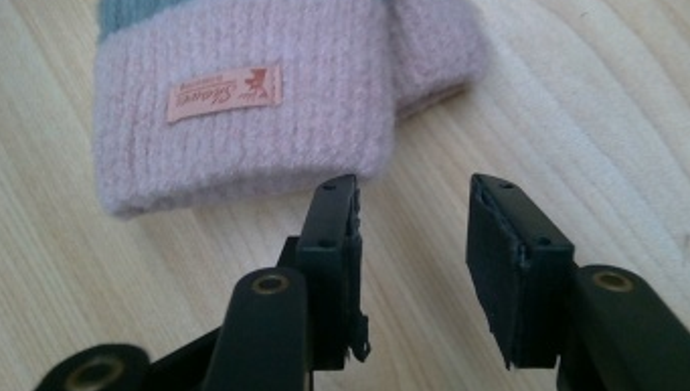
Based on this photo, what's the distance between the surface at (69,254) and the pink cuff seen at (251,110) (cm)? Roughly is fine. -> 9 cm
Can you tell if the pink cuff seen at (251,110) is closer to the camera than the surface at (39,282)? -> yes
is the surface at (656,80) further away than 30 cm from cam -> no
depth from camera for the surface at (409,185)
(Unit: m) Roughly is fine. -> 0.14 m
